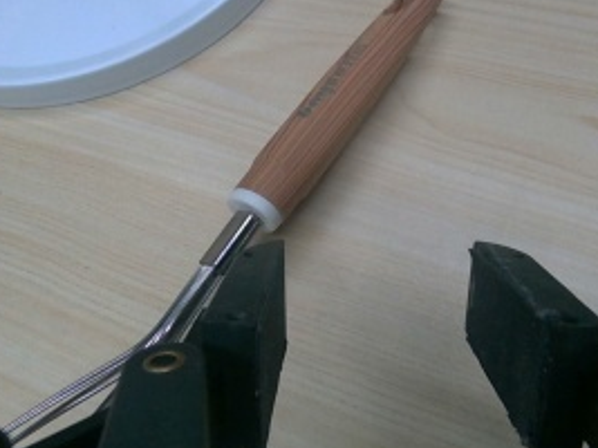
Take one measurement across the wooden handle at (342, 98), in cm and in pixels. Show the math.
True span: about 1.9 cm
Edge pixels: (320, 81), (364, 115)
Apparent span = sqrt((364 - 320)^2 + (115 - 81)^2) = 56 px
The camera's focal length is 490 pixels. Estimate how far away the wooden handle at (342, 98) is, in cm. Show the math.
Distance = focal length * true span / apparent span = 490 * 1.9 / 56 = 16.6 cm
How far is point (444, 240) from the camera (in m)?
0.155
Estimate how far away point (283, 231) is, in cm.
16.4
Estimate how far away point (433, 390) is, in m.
0.137
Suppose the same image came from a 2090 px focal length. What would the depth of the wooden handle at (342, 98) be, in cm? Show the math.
Distance = focal length * true span / apparent span = 2090 * 1.9 / 56 = 70.9 cm
